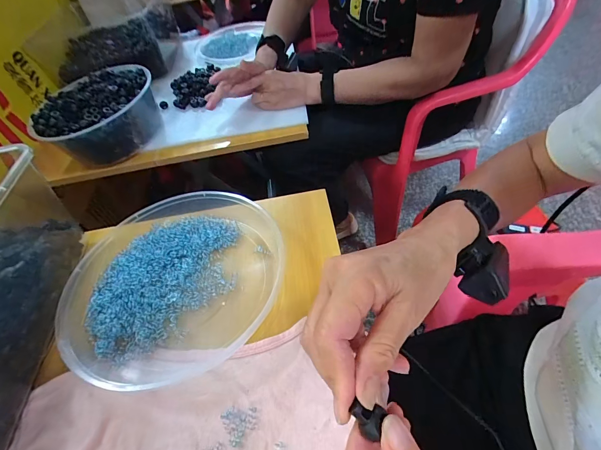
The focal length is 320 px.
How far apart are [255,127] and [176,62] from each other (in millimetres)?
379

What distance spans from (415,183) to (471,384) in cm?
83.2

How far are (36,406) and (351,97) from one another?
0.623 meters

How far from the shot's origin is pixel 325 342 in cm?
17.5

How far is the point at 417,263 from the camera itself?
200mm

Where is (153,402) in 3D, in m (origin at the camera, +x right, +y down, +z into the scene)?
(-0.132, 0.160, 0.288)

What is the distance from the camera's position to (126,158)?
0.619 metres

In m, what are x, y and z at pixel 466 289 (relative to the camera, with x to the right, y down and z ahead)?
(0.139, 0.054, 0.266)

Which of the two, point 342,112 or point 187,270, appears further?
point 342,112

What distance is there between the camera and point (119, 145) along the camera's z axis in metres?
0.594

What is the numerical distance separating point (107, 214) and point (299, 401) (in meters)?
0.936

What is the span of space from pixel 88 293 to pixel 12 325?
70 mm

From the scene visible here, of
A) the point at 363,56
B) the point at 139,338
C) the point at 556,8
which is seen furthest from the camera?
the point at 363,56

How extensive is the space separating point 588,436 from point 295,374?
225mm

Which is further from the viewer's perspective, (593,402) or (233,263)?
(233,263)

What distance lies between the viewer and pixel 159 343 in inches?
12.58

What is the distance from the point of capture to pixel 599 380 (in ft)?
0.752

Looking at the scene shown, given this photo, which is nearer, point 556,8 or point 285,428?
point 285,428

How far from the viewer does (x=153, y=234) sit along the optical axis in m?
0.395

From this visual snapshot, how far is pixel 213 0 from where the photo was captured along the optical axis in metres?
1.436

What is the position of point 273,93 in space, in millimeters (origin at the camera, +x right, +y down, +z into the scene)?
(-53, -253, 613)

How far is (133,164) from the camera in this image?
61.5cm

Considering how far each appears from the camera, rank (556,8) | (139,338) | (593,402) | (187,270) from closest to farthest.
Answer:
(593,402) → (139,338) → (187,270) → (556,8)
